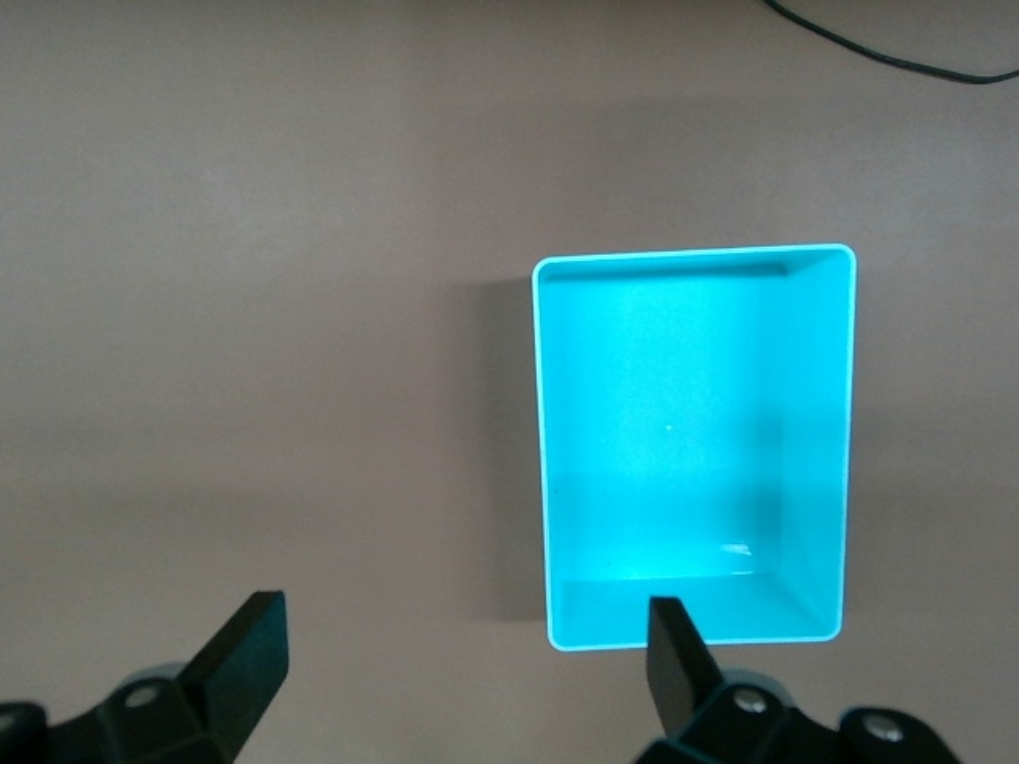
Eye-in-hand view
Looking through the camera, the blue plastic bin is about fifty-eight centimetres away.
